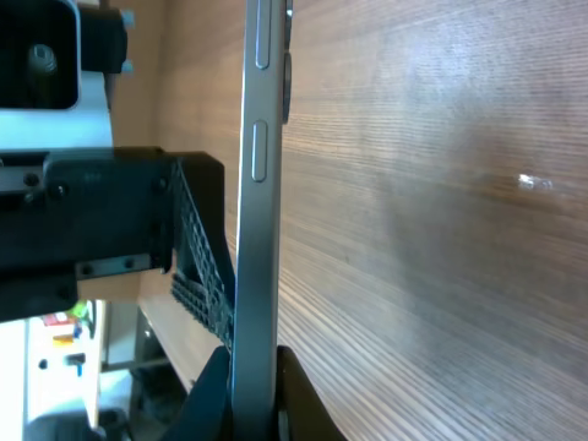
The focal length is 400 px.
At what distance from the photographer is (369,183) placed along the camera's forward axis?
0.320 metres

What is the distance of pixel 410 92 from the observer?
28.9 centimetres

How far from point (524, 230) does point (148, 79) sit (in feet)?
2.638

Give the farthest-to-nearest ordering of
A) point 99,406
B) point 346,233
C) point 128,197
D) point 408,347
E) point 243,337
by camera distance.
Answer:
point 99,406
point 346,233
point 408,347
point 128,197
point 243,337

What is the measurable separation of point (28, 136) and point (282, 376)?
0.135 m

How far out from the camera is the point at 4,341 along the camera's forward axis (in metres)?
2.113

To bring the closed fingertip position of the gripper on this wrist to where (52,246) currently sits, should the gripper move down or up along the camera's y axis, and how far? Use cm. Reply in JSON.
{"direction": "up", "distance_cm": 2.4}

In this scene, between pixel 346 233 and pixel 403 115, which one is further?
pixel 346 233

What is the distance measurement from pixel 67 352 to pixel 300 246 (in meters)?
2.316

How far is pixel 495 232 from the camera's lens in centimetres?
24.0

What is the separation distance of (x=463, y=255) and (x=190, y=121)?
50.8 cm

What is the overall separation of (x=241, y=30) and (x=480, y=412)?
47.5 cm

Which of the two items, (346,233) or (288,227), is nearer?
(346,233)

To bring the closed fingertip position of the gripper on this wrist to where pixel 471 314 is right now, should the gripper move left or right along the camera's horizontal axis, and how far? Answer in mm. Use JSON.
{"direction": "right", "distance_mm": 116}

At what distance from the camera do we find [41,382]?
2221 millimetres

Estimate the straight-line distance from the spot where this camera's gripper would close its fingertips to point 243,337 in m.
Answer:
0.030

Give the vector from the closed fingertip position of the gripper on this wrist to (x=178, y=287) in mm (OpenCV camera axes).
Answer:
(-44, -4, 84)

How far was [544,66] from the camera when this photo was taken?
22.1 centimetres

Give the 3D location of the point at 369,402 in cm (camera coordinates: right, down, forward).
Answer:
(5.7, 14.1, 31.4)

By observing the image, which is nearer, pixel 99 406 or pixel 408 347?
pixel 408 347

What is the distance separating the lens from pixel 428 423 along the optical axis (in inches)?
10.72

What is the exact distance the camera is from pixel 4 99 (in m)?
0.130

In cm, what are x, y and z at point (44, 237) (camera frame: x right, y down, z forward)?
(-10.1, 0.7, 15.1)

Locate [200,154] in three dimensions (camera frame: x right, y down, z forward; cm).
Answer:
(-4.0, -2.8, 16.5)

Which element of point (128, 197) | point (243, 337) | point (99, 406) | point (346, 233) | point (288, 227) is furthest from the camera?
point (99, 406)

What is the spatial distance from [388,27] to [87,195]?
0.841 feet

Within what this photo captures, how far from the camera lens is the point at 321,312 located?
362 millimetres
